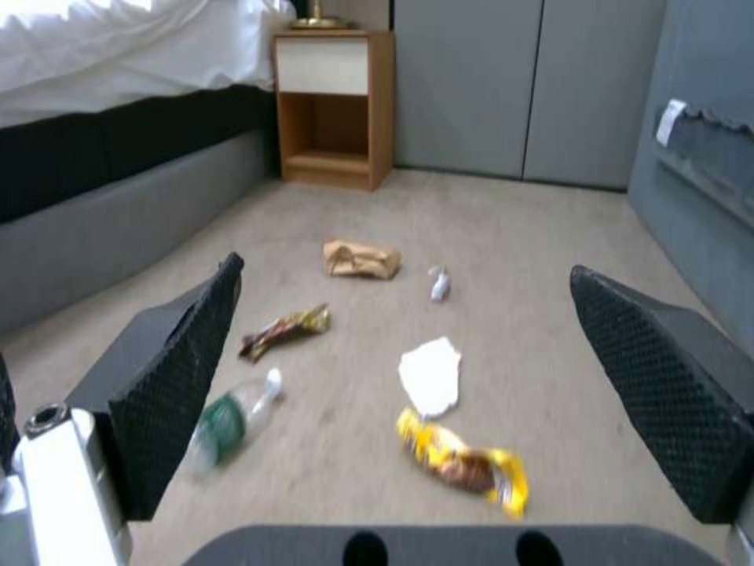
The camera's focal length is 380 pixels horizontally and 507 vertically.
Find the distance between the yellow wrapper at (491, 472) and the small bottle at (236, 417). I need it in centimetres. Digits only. 36.3
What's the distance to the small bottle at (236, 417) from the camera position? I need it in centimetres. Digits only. 55.7
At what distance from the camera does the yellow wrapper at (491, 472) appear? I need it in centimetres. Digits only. 50.6
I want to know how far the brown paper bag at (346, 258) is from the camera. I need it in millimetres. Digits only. 952
